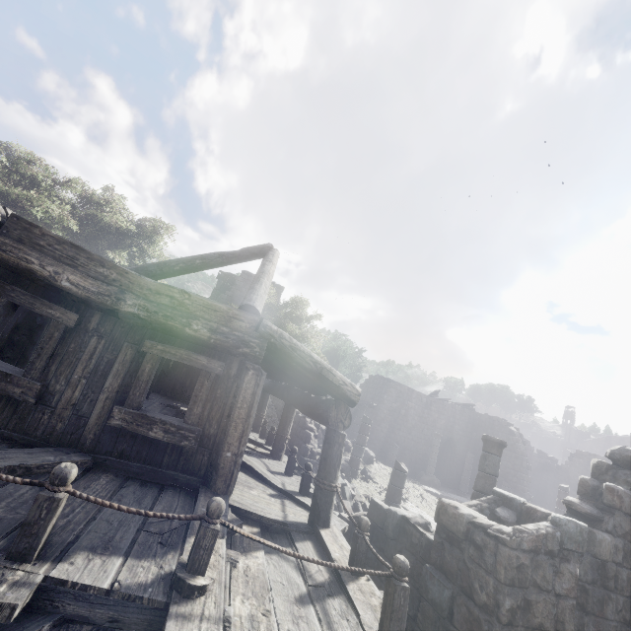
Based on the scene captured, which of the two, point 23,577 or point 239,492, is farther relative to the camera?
point 239,492

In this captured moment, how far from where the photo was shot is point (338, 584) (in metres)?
4.31

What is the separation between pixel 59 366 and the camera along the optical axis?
492cm

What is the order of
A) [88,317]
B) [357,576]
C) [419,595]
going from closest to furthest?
[357,576] → [88,317] → [419,595]

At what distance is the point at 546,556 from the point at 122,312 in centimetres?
731

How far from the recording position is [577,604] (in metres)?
4.89

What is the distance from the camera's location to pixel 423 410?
27500 millimetres

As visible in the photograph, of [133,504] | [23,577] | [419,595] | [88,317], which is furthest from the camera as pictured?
[419,595]

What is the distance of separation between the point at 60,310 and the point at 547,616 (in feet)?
27.2

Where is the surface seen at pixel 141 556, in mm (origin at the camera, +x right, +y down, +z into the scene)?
(-1813, 2512, 3287)

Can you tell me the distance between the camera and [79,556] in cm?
297

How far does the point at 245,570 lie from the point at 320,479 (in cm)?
210

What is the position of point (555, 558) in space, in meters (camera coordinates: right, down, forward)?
(3.38, 3.42, 4.44)

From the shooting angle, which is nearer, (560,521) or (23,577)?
(23,577)

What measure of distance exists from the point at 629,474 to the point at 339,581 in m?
5.86

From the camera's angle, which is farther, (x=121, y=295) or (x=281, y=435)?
(x=281, y=435)

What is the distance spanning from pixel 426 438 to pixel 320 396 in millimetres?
23905

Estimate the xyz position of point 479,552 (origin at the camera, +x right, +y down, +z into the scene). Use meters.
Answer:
(2.38, 3.43, 4.57)

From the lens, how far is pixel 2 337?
1213 cm

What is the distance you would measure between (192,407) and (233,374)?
840 millimetres

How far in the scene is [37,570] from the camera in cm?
266

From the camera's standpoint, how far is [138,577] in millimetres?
3006

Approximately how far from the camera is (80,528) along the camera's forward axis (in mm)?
3330
